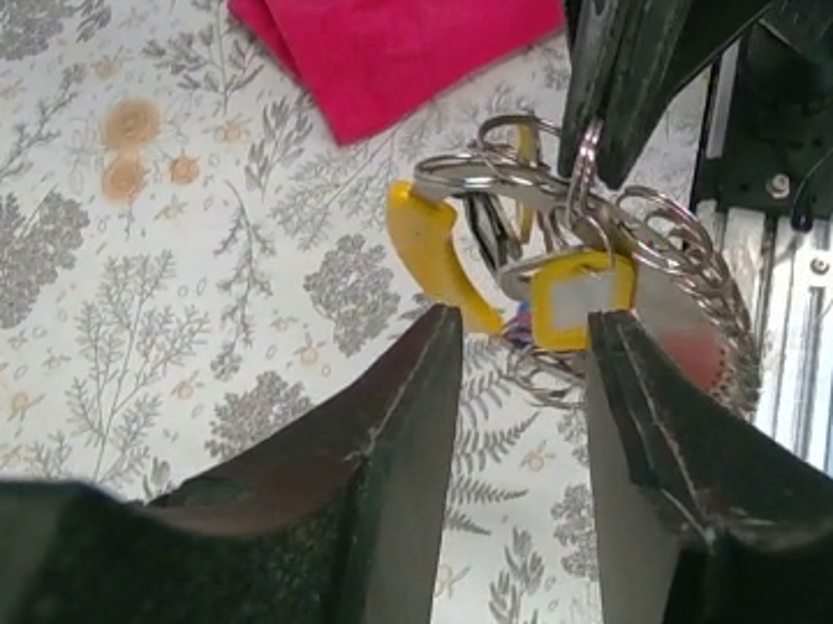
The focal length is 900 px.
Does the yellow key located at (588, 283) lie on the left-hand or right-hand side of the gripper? right
